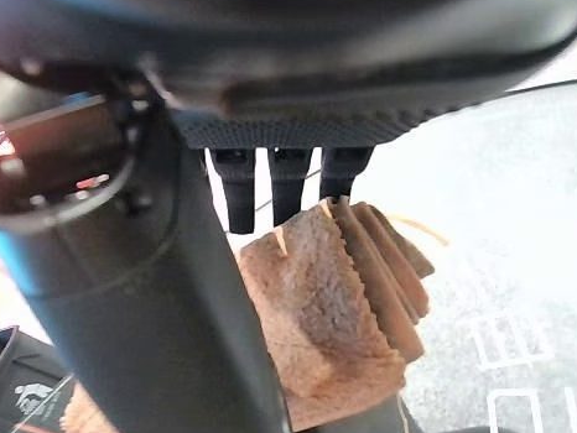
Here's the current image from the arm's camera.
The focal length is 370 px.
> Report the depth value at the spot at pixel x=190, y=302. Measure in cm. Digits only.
6.4
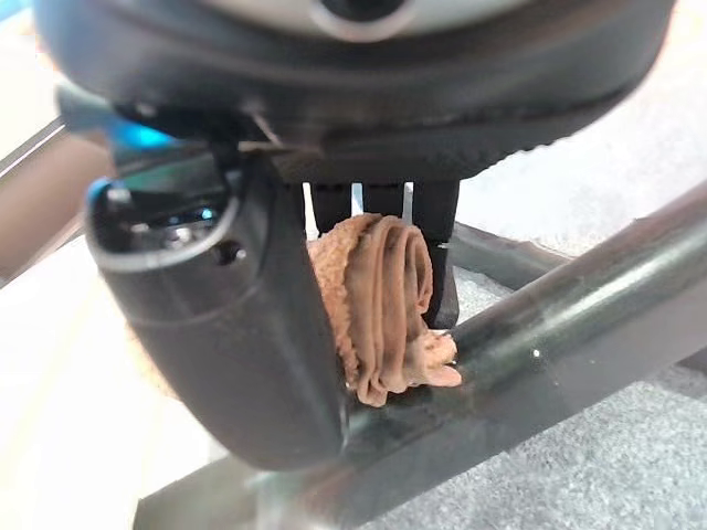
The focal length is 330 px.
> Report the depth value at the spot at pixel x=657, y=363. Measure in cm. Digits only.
14.5
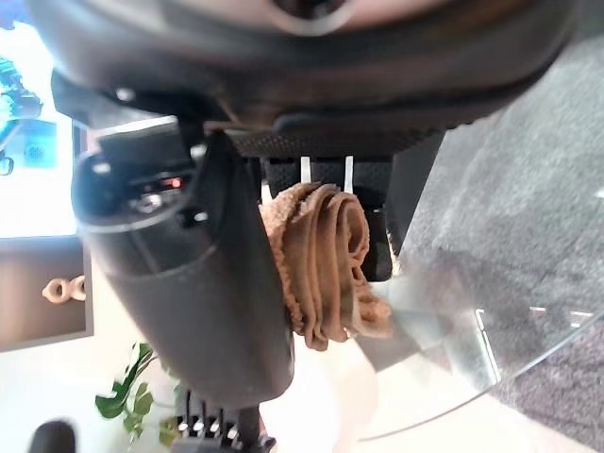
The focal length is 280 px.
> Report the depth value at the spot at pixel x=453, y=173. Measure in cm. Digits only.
65.8
